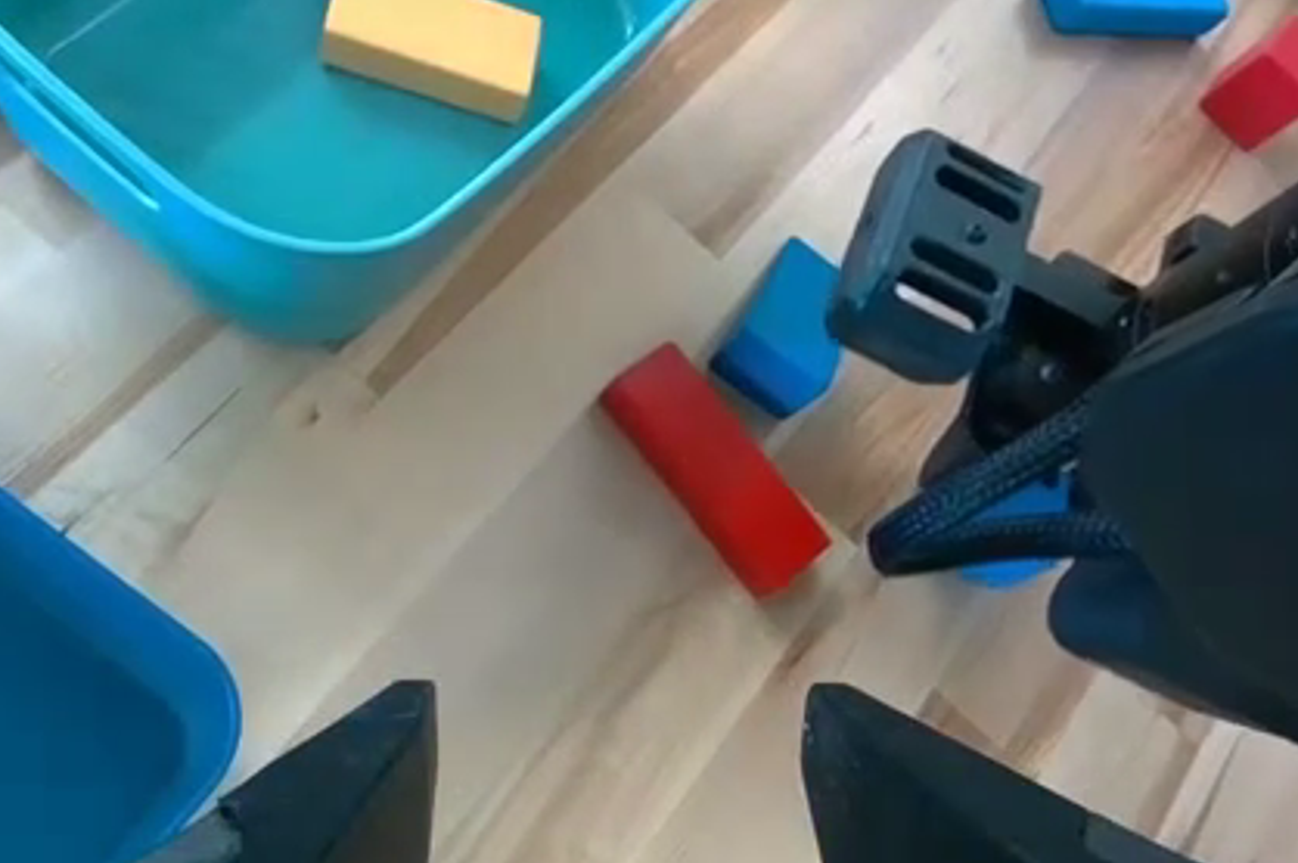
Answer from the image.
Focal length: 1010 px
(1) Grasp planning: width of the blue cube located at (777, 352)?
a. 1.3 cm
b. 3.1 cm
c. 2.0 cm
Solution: b.
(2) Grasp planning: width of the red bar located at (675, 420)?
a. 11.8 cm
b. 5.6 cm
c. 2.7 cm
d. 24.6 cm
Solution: c.
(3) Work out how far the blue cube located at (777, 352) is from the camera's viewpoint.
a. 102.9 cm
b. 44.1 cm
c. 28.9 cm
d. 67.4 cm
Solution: c.
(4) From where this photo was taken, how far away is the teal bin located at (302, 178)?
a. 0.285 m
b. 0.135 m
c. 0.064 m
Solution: a.
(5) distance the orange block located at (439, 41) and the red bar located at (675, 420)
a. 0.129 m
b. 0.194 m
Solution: a.
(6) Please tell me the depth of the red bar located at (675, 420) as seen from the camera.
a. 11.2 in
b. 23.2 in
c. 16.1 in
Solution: a.
